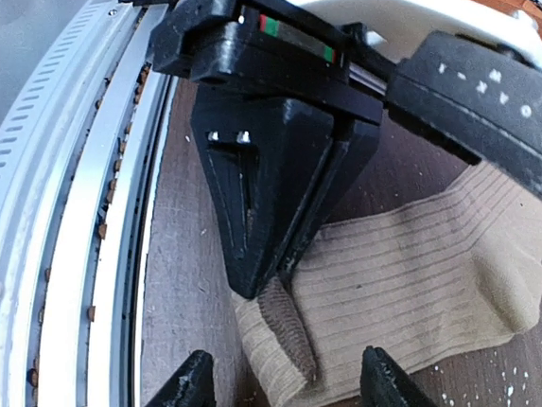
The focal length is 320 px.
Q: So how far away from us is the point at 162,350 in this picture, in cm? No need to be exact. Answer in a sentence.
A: Measured from the camera, the point at 162,350 is 13cm away.
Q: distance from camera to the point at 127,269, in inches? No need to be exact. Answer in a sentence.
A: The point at 127,269 is at a depth of 6in.
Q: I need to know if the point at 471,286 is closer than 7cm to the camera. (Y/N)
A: N
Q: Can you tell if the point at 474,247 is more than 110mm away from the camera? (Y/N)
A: Y
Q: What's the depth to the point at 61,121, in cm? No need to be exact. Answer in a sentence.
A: The point at 61,121 has a depth from the camera of 19cm.
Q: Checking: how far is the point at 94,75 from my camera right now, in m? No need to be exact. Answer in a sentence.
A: The point at 94,75 is at a depth of 0.21m.
